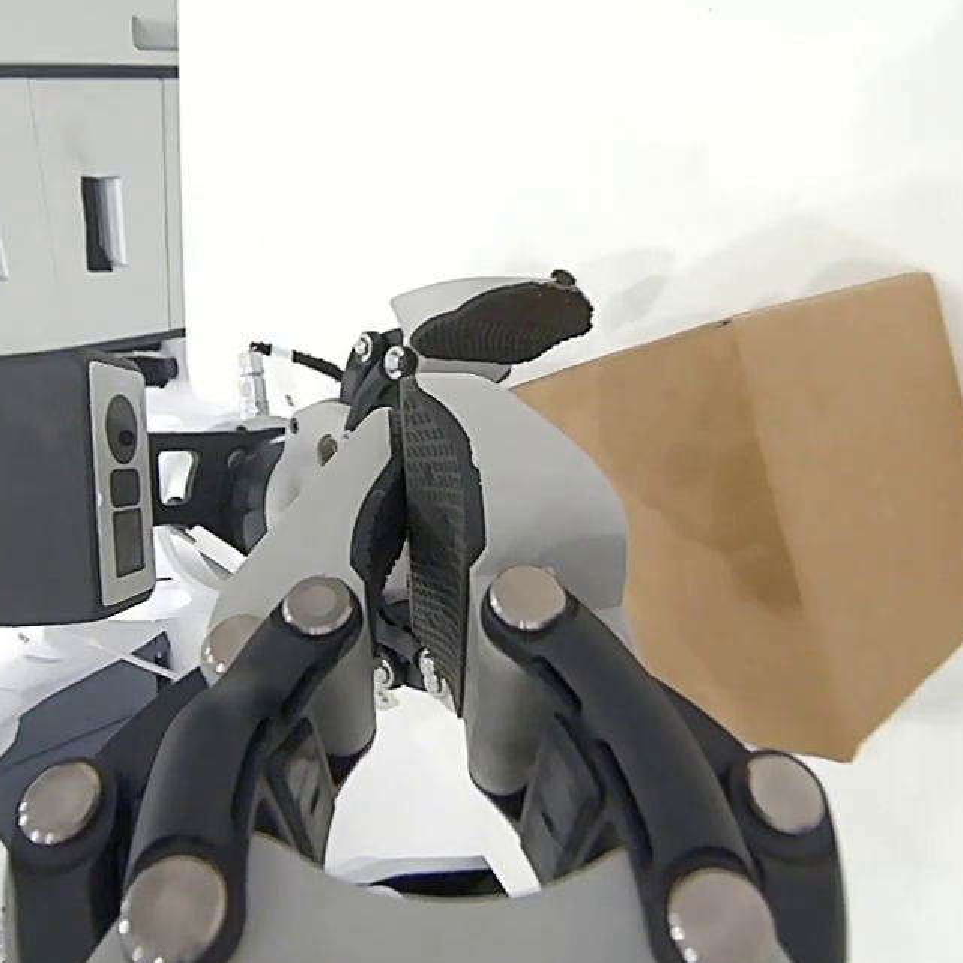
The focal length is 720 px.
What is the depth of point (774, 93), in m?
0.184
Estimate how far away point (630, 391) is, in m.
0.144
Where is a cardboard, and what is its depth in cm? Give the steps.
Pixel: (789, 460)
Opposite edges: (721, 321), (850, 757)
Span in the image = √((850 − 721)² + (757 − 321)²) = 455 px
Actual span ≈ 8.1 cm
Depth = focal length × actual span ÷ span in the image = 720 × 8.1 ÷ 455 = 12.8 cm
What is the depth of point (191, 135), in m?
0.531
